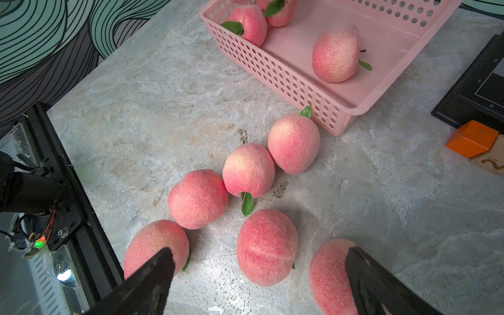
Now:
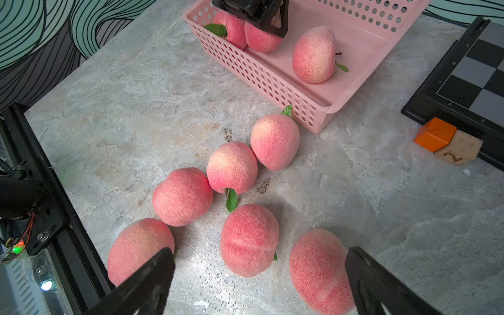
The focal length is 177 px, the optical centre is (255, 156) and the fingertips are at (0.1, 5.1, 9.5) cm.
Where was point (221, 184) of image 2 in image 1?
[238, 188]
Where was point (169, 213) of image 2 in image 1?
[185, 216]
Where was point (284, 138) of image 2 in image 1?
[304, 141]
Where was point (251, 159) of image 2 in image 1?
[269, 162]
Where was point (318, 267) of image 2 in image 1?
[343, 283]
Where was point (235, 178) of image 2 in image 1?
[252, 182]
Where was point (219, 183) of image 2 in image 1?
[235, 186]
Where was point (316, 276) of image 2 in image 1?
[341, 292]
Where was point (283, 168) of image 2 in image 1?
[301, 172]
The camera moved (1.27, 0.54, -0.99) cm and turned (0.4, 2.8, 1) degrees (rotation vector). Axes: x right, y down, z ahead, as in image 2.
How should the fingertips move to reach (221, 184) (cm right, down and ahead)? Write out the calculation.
In image 1: (238, 188)
Lens distortion: small
With the camera's turn undone = (238, 188) rotated by (-0.4, -2.8, -1) degrees = (230, 190)
Shift in x = 230 - 221 = 9 px, too small to triangulate
Estimated depth ≈ 24.2 cm
Right of the camera ≈ -4.5 cm
Down from the camera ≈ 3.6 cm
From the fingertips = (right, down, depth) - fingertips = (-4.5, 3.6, 24.2) - (0.1, 5.1, 9.5) = (-4.6, -1.5, 14.7) cm
Is that point where the fingertips would close? no
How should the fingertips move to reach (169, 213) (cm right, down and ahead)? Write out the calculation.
In image 1: (185, 216)
Lens distortion: small
With the camera's turn undone = (185, 216) rotated by (-0.4, -2.8, -1) degrees = (176, 220)
Shift in x = 176 - 169 = 7 px, too small to triangulate
Estimated depth ≈ 23.2 cm
Right of the camera ≈ -11.2 cm
Down from the camera ≈ 7.0 cm
From the fingertips = (right, down, depth) - fingertips = (-11.2, 7.0, 23.2) - (0.1, 5.1, 9.5) = (-11.3, 1.9, 13.7) cm
Is that point where the fingertips would close? no
